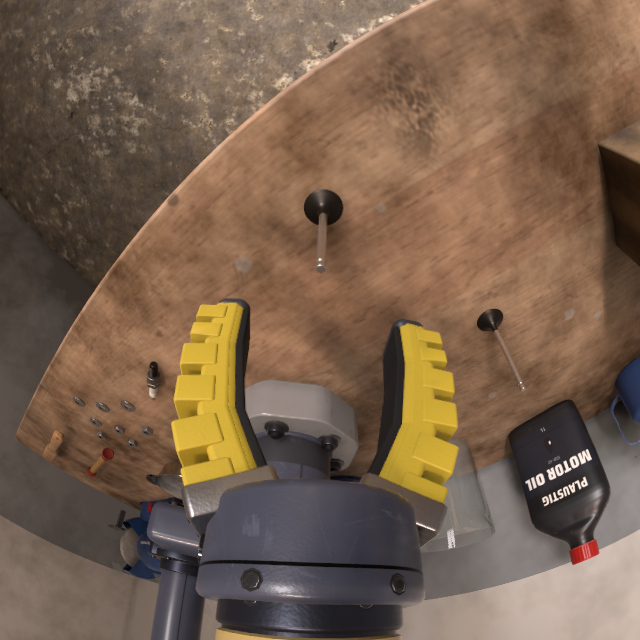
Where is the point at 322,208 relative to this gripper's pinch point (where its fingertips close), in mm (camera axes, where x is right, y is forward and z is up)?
(2, 94, 88)

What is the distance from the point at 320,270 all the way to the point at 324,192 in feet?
0.273

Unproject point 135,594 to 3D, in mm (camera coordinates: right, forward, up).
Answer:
(-685, 793, -1019)

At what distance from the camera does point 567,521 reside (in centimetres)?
27.8

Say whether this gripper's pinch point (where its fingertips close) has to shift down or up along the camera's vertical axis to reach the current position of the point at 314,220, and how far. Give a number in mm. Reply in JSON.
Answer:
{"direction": "up", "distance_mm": 83}

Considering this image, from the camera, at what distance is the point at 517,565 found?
0.355 metres

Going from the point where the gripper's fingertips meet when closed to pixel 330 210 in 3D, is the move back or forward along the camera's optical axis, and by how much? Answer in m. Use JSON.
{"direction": "forward", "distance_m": 0.098}

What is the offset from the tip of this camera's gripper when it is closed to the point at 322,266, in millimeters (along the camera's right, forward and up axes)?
(2, 38, 38)

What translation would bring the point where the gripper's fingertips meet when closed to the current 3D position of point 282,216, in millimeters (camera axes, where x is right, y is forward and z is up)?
(-27, 109, 87)

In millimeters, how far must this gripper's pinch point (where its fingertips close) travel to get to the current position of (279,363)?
216

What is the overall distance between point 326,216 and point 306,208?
0.022 m

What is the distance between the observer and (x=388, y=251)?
0.810ft

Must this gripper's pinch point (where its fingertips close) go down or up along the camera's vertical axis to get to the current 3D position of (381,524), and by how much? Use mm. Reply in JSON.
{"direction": "down", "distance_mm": 25}

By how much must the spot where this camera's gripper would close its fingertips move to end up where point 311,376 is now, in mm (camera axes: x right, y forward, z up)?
(-9, 222, -47)

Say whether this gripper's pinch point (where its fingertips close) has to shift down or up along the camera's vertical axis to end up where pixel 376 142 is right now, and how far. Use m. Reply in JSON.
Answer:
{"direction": "up", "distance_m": 0.128}

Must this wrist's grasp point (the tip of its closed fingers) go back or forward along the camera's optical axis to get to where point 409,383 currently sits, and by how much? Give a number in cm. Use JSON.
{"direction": "back", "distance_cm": 2.2}

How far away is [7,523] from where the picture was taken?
0.584 meters

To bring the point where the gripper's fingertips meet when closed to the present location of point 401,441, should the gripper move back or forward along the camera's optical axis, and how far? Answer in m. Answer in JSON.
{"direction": "back", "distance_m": 0.040}

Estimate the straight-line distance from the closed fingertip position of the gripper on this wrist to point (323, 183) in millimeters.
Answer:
140
